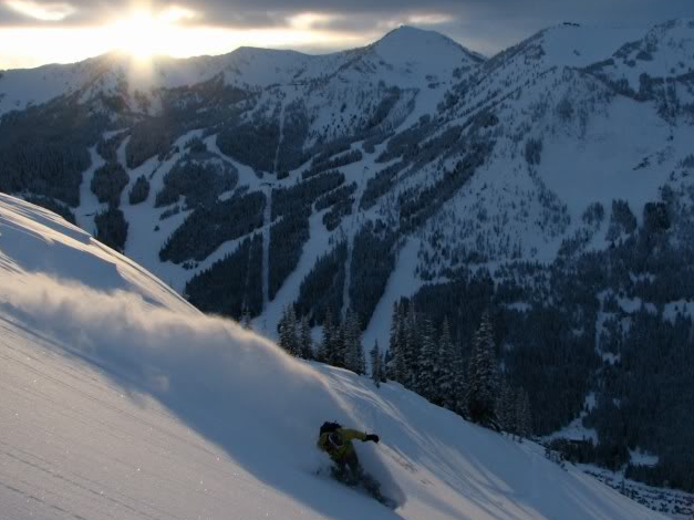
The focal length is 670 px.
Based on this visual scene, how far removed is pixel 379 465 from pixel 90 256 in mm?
12455

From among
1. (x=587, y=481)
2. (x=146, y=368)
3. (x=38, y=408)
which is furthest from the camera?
(x=587, y=481)

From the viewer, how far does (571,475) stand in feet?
163

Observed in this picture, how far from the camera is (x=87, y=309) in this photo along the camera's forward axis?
17660mm

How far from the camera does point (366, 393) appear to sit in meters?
38.1

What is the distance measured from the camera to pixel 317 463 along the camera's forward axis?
55.3 feet

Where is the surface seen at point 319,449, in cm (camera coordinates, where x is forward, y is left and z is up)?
(1761, 72, -498)

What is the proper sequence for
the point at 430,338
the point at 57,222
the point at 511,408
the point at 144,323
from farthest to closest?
the point at 511,408
the point at 430,338
the point at 57,222
the point at 144,323

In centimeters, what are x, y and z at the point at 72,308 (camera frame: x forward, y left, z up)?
(1698, 686, -121)

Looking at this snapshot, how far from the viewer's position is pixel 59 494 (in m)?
7.56

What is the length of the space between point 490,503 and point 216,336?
16.1m

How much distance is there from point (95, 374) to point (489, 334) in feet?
162

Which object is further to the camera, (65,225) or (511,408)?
(511,408)

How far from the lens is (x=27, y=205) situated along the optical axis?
104ft

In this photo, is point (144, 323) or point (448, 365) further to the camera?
point (448, 365)

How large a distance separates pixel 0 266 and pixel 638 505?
165ft

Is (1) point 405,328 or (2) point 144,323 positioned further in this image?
(1) point 405,328

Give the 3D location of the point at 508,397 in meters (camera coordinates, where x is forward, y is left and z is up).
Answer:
(73.36, -17.82, -15.18)

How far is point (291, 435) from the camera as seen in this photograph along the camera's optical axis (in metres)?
17.8

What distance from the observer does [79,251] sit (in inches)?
923

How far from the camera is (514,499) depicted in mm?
35867

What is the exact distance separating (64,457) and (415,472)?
18.6 metres

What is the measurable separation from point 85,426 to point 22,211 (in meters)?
21.1
